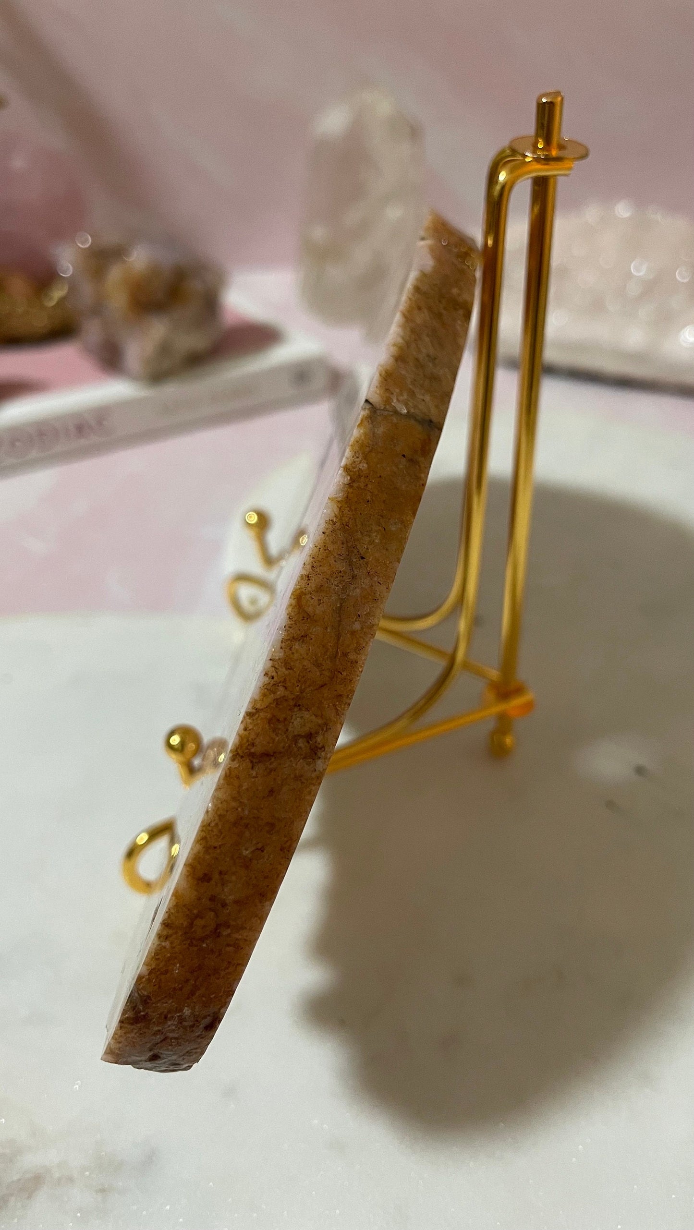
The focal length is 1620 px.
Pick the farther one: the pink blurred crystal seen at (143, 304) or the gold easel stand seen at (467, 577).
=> the pink blurred crystal
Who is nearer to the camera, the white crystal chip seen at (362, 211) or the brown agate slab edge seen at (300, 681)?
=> the brown agate slab edge
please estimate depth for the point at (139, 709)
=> approx. 28.3 cm
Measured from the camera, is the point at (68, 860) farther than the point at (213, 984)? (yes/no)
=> yes
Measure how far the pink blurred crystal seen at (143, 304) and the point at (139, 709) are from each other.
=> approx. 17.4 cm
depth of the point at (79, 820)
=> approx. 25.9 cm
